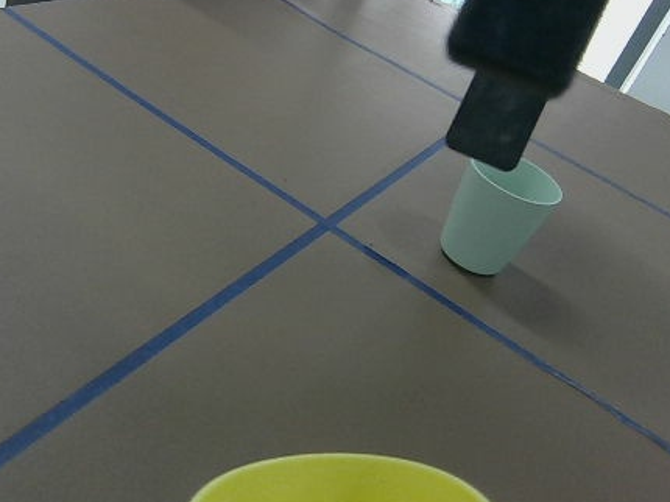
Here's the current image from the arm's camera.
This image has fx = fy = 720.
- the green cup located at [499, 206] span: 11 centimeters
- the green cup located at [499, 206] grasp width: 7 centimeters
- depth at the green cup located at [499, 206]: 55 centimeters
